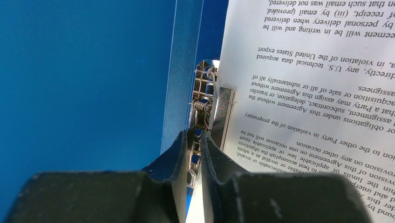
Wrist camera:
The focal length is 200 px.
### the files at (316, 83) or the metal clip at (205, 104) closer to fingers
The metal clip.

